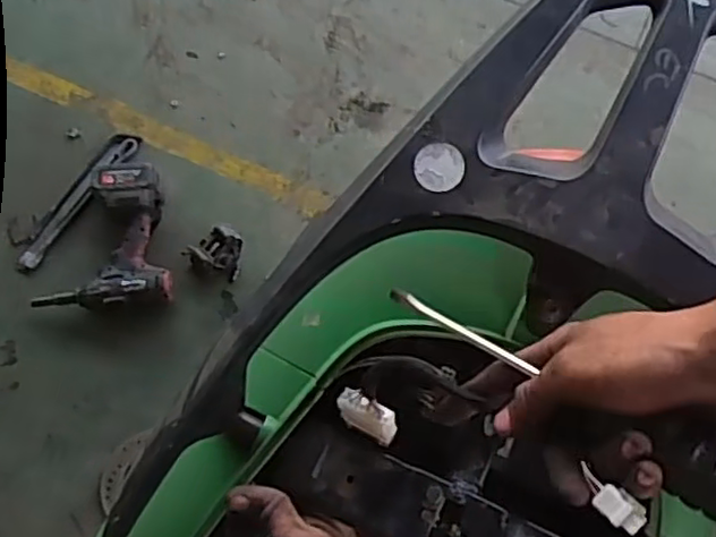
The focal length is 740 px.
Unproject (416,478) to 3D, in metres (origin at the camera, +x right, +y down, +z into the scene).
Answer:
(0.039, 0.141, 0.494)

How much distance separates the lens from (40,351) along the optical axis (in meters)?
1.29

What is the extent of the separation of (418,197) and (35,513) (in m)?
1.00

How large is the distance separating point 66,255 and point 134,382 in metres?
0.26

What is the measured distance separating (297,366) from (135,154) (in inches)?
39.49

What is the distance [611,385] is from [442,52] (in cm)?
126.2

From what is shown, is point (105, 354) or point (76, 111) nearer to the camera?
point (105, 354)

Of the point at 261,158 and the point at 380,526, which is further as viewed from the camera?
the point at 261,158

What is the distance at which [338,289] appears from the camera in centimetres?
53.4

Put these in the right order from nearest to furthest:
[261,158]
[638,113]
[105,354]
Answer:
[638,113] → [105,354] → [261,158]

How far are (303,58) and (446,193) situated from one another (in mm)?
1111

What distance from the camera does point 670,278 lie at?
1.467 feet

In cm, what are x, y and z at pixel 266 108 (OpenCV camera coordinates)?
(-18.0, -31.7, 146.0)

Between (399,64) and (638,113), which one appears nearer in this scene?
(638,113)

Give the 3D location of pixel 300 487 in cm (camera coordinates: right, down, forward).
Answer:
(-3.8, 14.6, 49.3)

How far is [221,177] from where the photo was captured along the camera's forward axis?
142.0 centimetres

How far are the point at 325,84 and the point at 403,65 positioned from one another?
0.17m

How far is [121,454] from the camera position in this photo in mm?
1236

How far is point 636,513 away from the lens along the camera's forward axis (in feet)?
1.12

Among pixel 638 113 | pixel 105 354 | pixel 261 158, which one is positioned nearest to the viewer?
pixel 638 113

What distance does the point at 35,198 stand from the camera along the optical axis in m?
1.40

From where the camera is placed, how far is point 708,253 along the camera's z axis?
451 millimetres

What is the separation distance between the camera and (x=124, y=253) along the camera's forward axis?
4.302 feet
